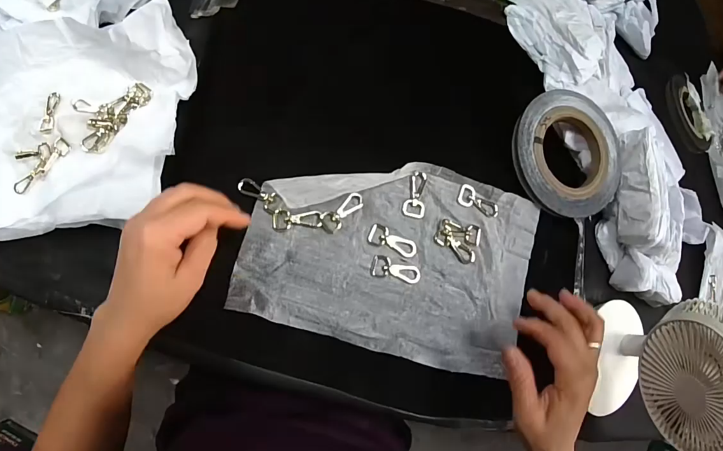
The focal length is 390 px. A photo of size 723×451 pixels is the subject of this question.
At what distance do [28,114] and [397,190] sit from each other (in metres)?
0.408

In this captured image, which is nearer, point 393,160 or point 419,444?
point 393,160

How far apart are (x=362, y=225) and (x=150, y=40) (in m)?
0.279

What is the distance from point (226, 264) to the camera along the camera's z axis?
348mm

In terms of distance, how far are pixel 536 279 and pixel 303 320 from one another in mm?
261

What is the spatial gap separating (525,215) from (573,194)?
6.5 centimetres

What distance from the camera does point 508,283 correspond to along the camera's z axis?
1.305 feet

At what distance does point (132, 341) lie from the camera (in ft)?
0.798

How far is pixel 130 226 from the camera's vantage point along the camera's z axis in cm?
24.7

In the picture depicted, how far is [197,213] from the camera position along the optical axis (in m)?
0.263

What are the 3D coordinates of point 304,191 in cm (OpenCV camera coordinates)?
(-5.1, -3.0, 35.1)

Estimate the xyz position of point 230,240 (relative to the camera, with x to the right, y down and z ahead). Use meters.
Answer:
(-0.123, 0.014, 0.354)

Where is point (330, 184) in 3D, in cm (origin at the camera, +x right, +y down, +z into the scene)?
(-2.9, -3.9, 36.7)

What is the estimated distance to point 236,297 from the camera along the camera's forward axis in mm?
343

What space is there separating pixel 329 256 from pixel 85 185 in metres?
0.247

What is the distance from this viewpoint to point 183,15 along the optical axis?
39.9cm

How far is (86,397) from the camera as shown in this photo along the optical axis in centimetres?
23.3

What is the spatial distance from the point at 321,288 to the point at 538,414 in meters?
0.227

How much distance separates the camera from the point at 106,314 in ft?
0.797
